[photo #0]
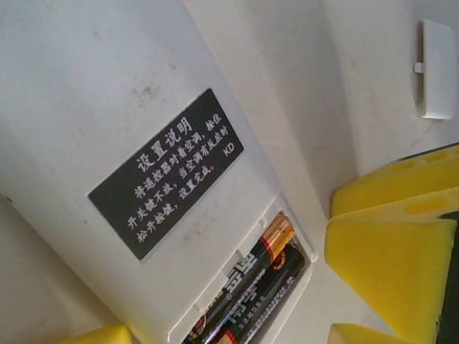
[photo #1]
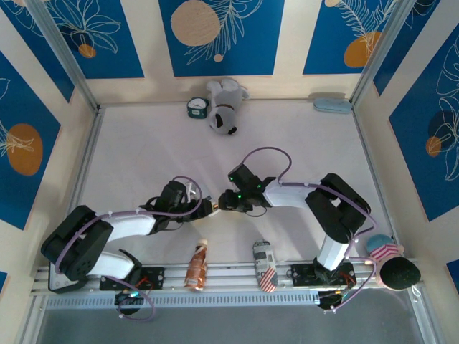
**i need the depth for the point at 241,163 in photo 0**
10 centimetres.

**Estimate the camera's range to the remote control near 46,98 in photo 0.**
7 centimetres.

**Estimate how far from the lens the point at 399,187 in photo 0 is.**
15 centimetres.

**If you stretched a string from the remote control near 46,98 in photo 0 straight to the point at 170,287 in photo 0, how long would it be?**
4 centimetres.

